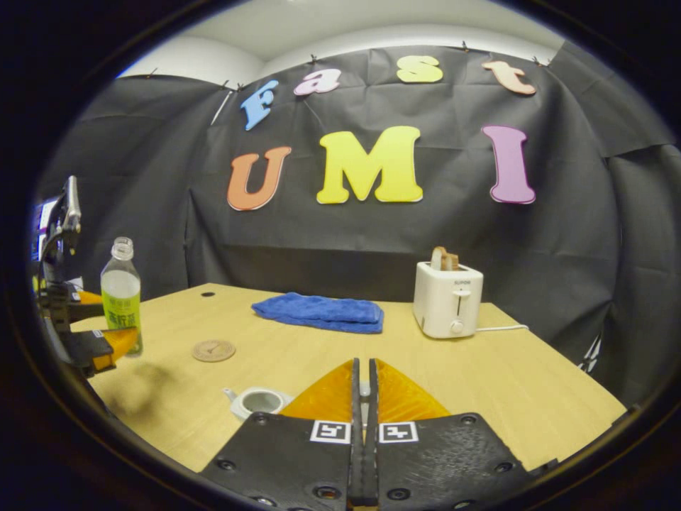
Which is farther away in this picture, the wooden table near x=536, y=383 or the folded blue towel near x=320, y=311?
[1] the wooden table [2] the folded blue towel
2
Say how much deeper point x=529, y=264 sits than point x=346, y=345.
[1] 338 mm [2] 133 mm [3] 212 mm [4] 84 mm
4
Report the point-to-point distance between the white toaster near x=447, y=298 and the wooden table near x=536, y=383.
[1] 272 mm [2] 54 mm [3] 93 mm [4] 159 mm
1
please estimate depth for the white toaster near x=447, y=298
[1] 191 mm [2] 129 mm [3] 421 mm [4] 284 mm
3
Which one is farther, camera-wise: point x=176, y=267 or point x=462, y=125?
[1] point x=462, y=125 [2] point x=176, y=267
2
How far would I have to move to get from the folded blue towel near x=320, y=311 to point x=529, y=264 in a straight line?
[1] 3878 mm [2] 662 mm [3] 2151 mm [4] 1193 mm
2
